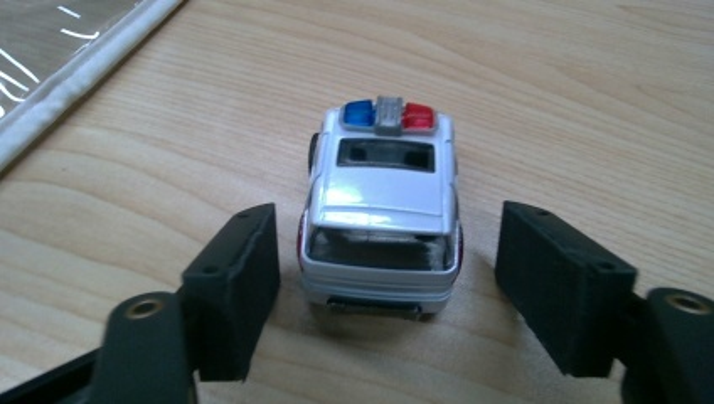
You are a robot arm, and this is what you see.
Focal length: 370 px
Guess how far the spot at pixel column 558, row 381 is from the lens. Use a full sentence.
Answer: In this image, the depth of the spot at pixel column 558, row 381 is roughly 0.092 m.
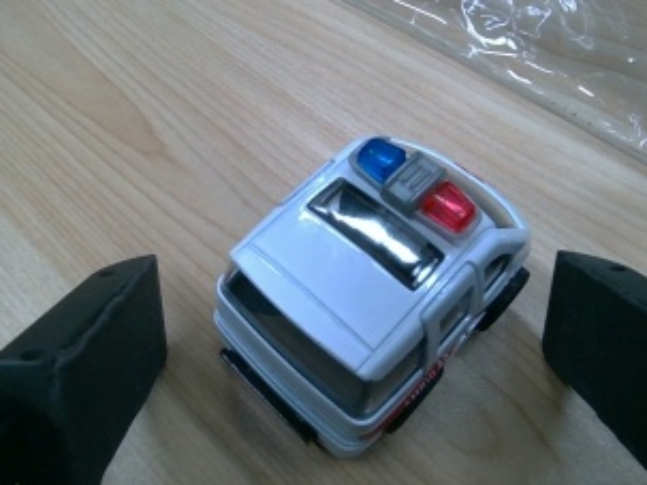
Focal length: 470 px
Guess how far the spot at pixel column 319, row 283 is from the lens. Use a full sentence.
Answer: In this image, the depth of the spot at pixel column 319, row 283 is roughly 0.067 m.
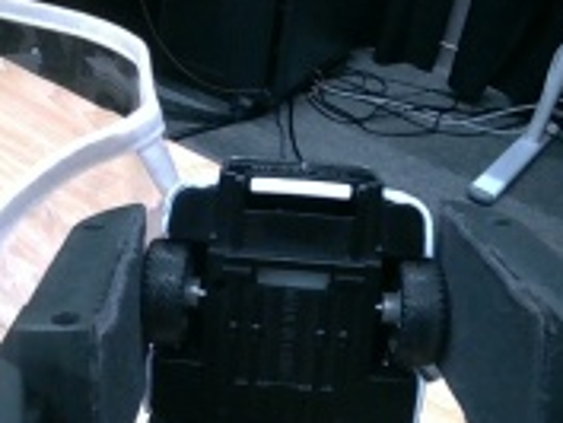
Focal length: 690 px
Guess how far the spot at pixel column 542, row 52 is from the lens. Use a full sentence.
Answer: In this image, the depth of the spot at pixel column 542, row 52 is roughly 2.038 m.
